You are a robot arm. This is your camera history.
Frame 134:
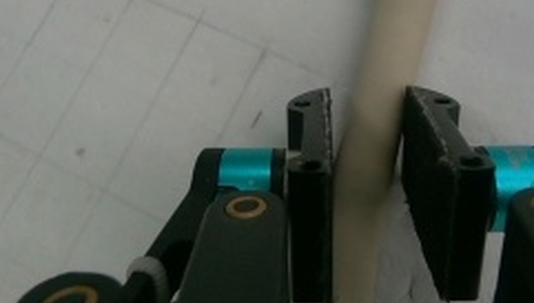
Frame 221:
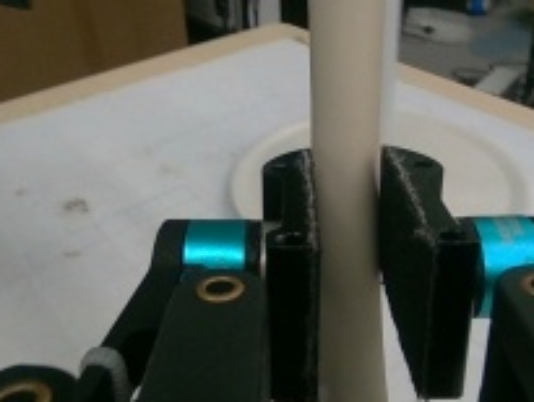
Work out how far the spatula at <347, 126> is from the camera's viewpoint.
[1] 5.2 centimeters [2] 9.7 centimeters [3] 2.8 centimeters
[2]

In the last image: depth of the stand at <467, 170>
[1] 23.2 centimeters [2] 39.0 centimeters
[2]

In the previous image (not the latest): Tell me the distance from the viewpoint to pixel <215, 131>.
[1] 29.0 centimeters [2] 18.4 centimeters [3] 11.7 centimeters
[3]

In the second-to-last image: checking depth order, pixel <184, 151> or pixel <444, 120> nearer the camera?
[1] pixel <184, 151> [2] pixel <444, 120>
[2]

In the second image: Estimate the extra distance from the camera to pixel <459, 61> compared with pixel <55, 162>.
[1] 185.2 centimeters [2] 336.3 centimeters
[1]

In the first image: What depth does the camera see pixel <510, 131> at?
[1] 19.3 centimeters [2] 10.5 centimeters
[2]

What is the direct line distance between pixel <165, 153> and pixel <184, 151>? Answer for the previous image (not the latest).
0.5 centimeters

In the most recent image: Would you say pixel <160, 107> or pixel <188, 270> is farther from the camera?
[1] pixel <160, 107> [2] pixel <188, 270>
[1]

